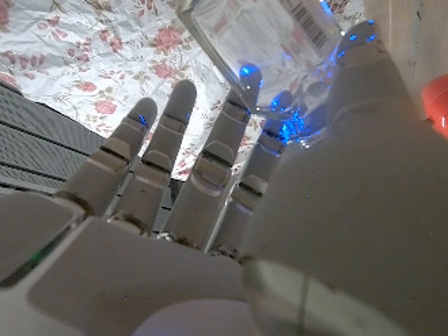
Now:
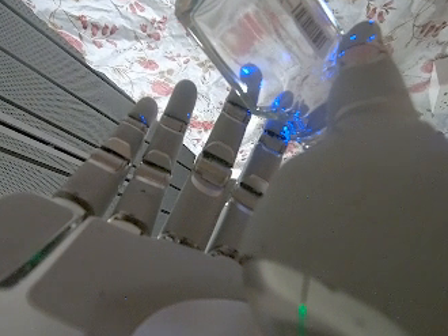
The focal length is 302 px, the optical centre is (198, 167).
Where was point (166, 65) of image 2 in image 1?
[103, 84]
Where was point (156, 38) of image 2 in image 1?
[86, 60]
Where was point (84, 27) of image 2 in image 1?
[13, 62]
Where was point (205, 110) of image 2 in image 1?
hidden
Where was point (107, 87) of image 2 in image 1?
[63, 119]
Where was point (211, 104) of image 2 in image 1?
hidden
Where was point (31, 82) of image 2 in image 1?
out of view
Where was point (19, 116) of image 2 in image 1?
out of view
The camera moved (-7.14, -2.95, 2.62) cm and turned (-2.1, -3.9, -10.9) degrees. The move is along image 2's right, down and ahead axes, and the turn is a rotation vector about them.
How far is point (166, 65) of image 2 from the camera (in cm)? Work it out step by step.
Match in image 1: (103, 84)
Lens distortion: small, but non-square pixels can throw off triangulation
Depth by eye: about 80.7 cm
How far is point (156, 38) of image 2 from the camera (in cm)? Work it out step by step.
Match in image 1: (86, 60)
Lens distortion: small, but non-square pixels can throw off triangulation
Depth by eye: about 69.5 cm
